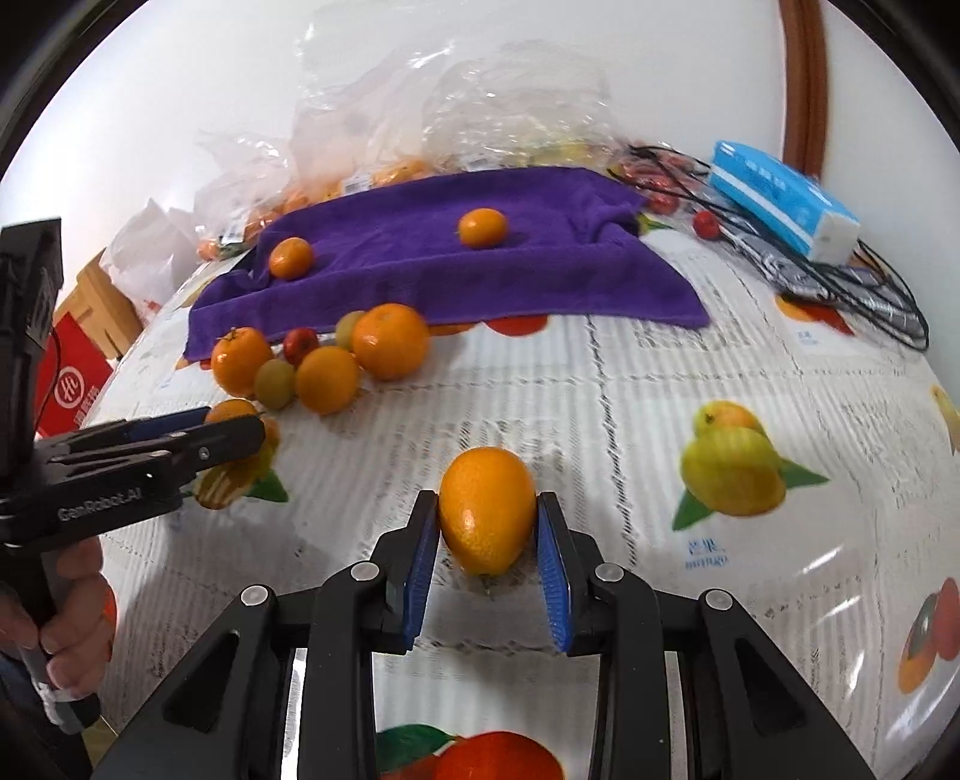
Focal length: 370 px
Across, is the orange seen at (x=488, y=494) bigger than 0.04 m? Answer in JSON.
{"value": false}

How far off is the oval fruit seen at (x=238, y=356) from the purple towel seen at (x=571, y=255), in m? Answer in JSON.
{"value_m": 0.197}

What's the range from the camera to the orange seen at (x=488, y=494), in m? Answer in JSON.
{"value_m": 0.105}

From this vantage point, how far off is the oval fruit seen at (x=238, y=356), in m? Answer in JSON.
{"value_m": 0.179}

